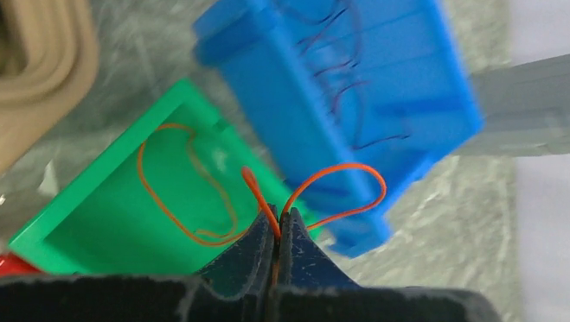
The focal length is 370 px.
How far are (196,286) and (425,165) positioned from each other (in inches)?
14.27

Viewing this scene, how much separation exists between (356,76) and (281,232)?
0.292m

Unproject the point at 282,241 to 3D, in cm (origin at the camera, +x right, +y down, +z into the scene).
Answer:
(-0.1, 2.3, 10.4)

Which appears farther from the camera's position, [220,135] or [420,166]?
[420,166]

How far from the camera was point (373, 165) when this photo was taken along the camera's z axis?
39.3cm

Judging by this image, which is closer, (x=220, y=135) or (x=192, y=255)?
(x=220, y=135)

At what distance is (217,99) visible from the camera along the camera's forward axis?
0.309 m

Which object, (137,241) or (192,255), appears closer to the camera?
(137,241)

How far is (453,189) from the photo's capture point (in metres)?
0.486

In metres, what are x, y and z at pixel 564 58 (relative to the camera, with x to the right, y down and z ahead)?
(0.299, -0.110, 0.386)

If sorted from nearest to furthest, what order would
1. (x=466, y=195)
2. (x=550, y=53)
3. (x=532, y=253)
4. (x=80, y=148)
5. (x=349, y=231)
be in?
(x=80, y=148) < (x=349, y=231) < (x=466, y=195) < (x=550, y=53) < (x=532, y=253)

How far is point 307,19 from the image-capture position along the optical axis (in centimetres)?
34.4

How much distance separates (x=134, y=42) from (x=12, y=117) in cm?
19.8

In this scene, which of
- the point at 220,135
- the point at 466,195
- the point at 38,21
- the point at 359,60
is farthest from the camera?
the point at 466,195

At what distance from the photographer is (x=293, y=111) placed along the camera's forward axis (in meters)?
0.246

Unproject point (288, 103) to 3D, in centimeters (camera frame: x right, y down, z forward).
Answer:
(0.2, -3.7, 24.3)

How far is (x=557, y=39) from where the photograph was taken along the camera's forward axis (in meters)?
0.529

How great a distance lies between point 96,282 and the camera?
3.5 cm

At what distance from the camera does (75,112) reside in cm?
25.6

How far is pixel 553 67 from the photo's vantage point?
0.385m

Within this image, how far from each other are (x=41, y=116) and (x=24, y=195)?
7.03 inches

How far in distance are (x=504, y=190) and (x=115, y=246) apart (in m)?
0.542

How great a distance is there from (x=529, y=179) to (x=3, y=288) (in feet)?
2.303
